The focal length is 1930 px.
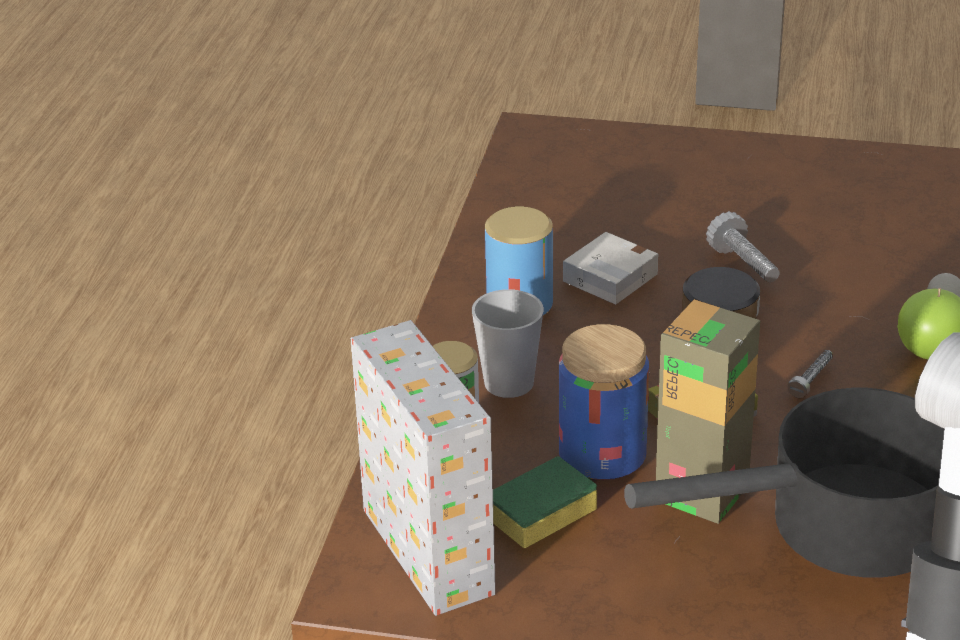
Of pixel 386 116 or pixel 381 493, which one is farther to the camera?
pixel 386 116

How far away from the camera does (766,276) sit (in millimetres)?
2167

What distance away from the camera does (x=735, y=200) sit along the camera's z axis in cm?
235.0

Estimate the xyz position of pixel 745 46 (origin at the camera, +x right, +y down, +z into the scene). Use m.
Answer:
(0.537, -0.553, 3.912)

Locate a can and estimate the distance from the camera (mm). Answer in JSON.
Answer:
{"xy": [723, 290], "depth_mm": 2128}

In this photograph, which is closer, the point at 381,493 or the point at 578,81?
the point at 381,493

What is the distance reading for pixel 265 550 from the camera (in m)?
2.907

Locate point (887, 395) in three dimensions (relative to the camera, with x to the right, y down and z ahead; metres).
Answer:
(0.394, 0.073, 1.872)

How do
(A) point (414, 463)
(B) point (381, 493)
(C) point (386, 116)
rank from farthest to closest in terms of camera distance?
1. (C) point (386, 116)
2. (B) point (381, 493)
3. (A) point (414, 463)

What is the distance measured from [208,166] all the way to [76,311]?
0.533 m

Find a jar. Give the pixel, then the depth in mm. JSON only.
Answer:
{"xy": [603, 401], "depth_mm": 1857}

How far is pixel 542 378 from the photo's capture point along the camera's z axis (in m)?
2.062

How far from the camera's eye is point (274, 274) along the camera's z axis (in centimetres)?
352.6

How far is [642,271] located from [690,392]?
0.414 m

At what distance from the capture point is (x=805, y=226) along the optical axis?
90.45 inches

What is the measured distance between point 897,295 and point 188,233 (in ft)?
5.899

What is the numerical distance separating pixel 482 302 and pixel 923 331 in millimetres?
464

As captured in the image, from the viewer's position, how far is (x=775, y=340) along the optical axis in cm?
210.8

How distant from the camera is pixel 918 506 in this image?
1.750 m
